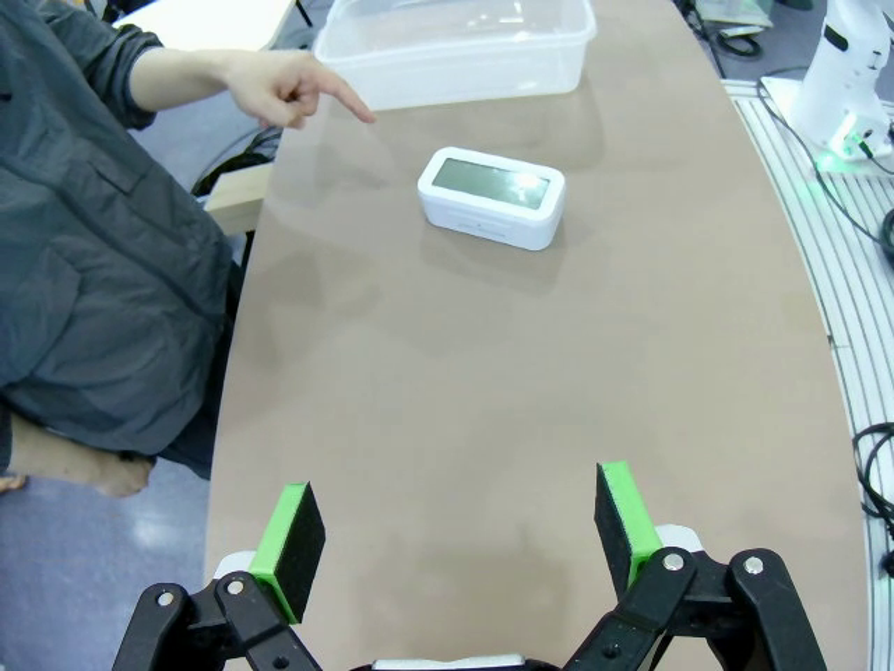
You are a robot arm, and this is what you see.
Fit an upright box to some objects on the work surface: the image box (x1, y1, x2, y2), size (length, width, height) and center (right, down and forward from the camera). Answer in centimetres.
- white digital clock: [418, 147, 566, 250]; [13.9, 7.7, 4.7]; [4.6, -13.1, 48.6] cm

